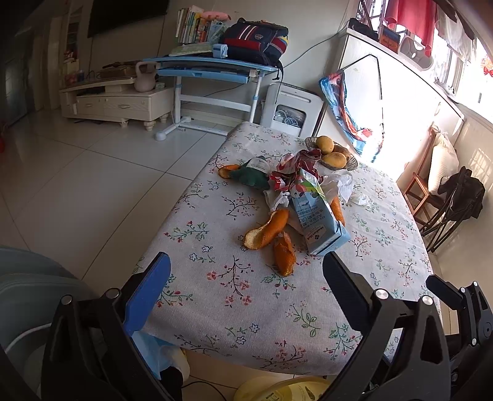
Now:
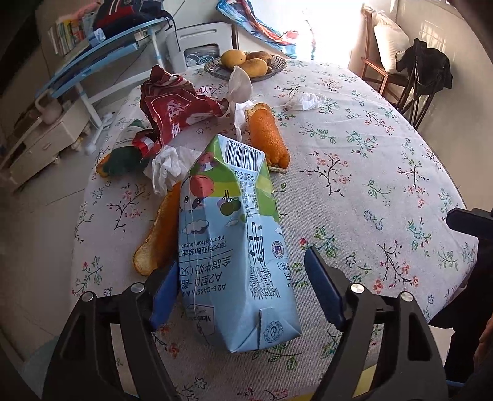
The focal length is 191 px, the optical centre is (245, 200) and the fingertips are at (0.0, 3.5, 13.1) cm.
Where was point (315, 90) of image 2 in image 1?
[369, 193]
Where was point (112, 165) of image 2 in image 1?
[247, 177]
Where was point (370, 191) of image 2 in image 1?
[377, 264]
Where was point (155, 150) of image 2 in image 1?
[285, 189]
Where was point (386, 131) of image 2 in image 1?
[402, 237]
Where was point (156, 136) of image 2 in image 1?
[288, 181]
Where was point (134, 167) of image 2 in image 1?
[257, 186]
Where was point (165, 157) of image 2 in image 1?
[288, 195]
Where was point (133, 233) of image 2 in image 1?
[241, 224]
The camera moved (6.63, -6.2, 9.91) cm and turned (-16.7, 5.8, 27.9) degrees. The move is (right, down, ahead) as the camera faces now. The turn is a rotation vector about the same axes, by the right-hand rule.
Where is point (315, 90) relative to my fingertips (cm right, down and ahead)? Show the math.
Same point in image 1: (369, 193)
Lens distortion: too large to triangulate
Estimated depth ≈ 25.2 cm
Right of the camera ≈ 11.3 cm
Down from the camera ≈ -17.6 cm
From the fingertips = (right, down, depth) − fingertips = (11.3, -17.6, 25.2) − (0.0, 3.5, 13.1) = (11.3, -21.1, 12.1) cm
Between the fingers? no
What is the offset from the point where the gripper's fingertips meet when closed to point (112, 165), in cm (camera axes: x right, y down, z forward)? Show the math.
Same point in image 1: (247, 177)
Lens distortion: too large to triangulate
Estimated depth ≈ 15.4 cm
Right of the camera ≈ -13.3 cm
Down from the camera ≈ -3.5 cm
From the fingertips = (right, down, depth) − fingertips = (-13.3, -3.5, 15.4) − (0.0, 3.5, 13.1) = (-13.3, -7.0, 2.3) cm
Between the fingers? no
